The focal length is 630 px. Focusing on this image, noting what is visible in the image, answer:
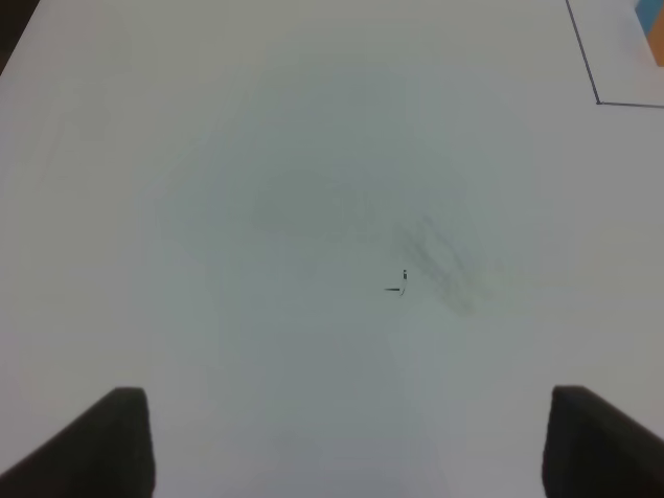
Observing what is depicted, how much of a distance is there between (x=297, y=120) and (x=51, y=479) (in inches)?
16.57

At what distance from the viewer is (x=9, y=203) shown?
43.6 centimetres

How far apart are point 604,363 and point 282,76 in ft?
1.052

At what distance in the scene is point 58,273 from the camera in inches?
16.11

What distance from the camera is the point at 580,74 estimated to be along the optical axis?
0.534m

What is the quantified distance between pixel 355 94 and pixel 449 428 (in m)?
0.273

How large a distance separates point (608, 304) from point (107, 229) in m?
0.335

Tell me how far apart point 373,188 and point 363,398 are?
0.516ft

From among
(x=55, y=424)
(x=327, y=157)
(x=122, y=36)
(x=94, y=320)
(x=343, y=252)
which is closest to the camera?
(x=55, y=424)

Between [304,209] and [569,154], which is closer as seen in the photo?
[304,209]

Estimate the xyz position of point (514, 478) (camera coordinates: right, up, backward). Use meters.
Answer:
(0.102, -0.127, -0.353)

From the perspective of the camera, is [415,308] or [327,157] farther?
[327,157]

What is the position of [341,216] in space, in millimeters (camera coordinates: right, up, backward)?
(7, 23, -444)

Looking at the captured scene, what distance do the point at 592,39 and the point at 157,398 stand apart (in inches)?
18.36

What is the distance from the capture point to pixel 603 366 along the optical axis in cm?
39.2

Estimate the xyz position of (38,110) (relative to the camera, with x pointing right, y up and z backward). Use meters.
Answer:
(-0.220, 0.104, -0.483)

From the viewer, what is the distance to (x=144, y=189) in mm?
449

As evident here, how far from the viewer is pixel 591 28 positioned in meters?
0.567

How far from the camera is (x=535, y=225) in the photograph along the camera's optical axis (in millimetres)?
448

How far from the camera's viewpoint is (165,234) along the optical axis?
0.429 meters

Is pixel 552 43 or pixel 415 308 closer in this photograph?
pixel 415 308

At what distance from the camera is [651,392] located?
38.4cm

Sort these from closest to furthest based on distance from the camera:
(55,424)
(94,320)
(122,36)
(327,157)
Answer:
(55,424)
(94,320)
(327,157)
(122,36)
